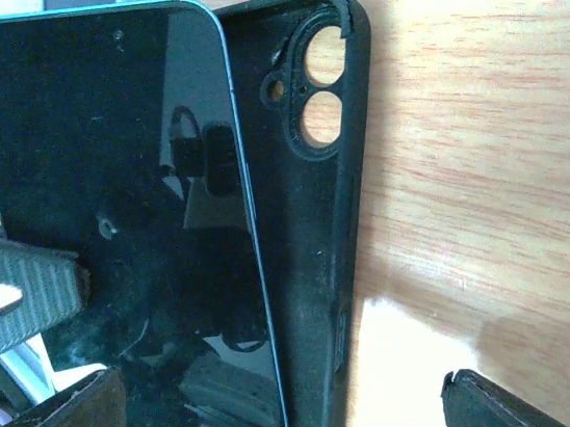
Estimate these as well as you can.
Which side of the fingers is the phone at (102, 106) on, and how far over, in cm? Lining my fingers up with the phone at (102, 106) takes a sideways move of 4.9 cm to the left.
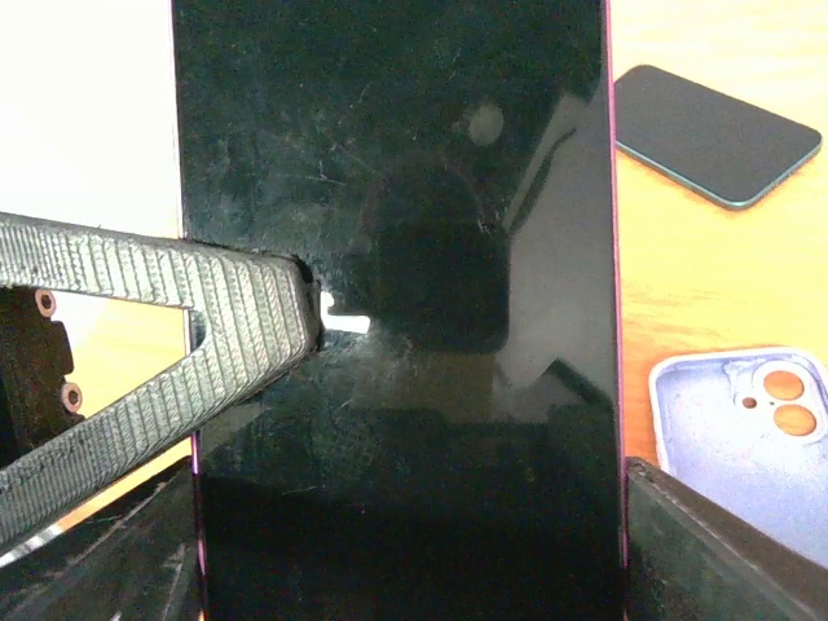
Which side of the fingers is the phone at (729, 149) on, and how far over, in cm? Lining my fingers up with the phone at (729, 149) takes a sideways move of 19.7 cm to the right.
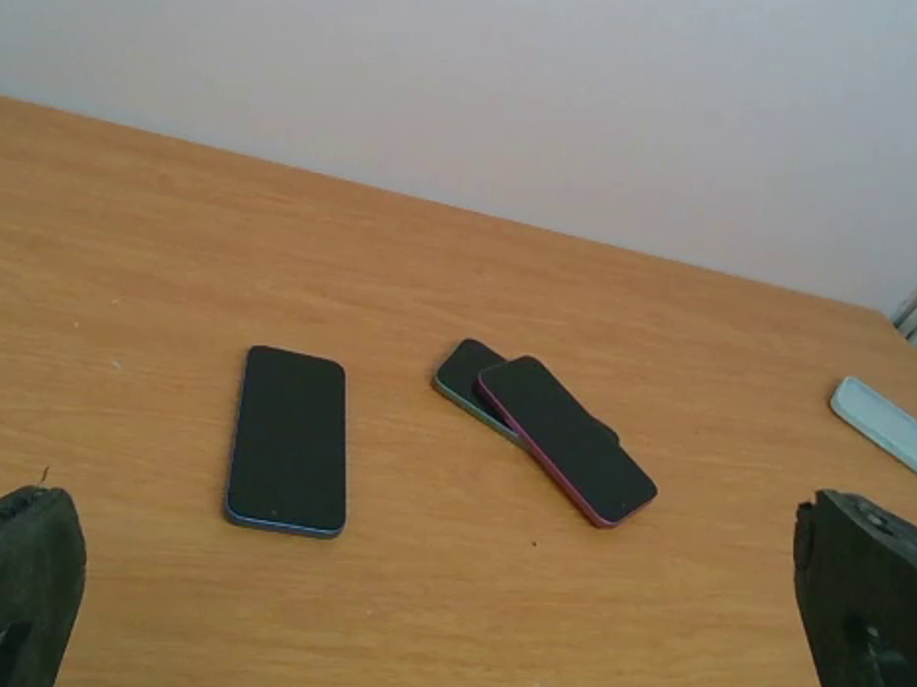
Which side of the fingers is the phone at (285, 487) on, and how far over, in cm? Lining my fingers up with the phone at (285, 487) takes a sideways move of 9.2 cm to the left.
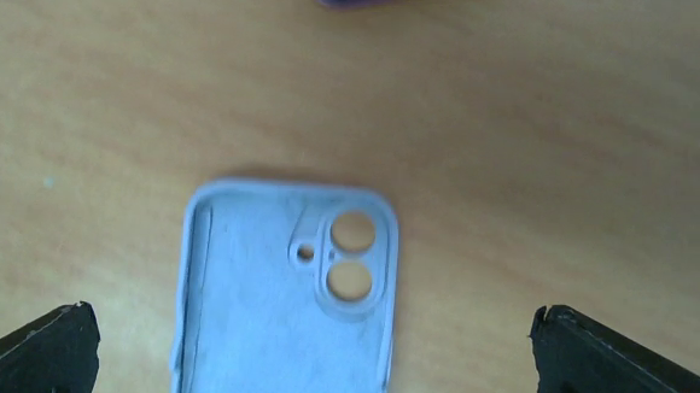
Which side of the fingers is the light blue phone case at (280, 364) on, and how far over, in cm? Lining my fingers up with the light blue phone case at (280, 364) takes a sideways move of 1.2 cm to the left.
